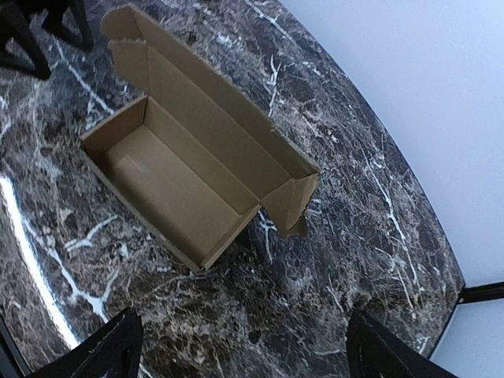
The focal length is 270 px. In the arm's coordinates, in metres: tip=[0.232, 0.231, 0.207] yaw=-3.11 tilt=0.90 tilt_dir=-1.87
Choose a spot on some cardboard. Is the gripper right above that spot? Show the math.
Cardboard: pixel (190, 155)
Spot straight below the gripper: (176, 304)
Offset right in the picture ≈ 0.001 m
Offset up in the picture ≈ 0.166 m
Picture right, in the arm's axes = (cos(yaw), sin(yaw)) = (cos(-3.11), sin(-3.11)) = (-1.000, -0.032)
Picture up, in the arm's axes = (-sin(yaw), cos(yaw)) = (0.032, -1.000)
Move = offset right · picture right + offset up · picture up = 0.001 · (-1.000, -0.032) + 0.166 · (0.032, -1.000) = (0.004, -0.166) m
Goal = tip + move = (0.232, 0.231) + (0.004, -0.166) = (0.236, 0.065) m
Length of the move = √(0.004² + (-0.166)²) = 0.166 m
Lined up (within 0.02 m)? 0.166 ≥ 0.02, so no
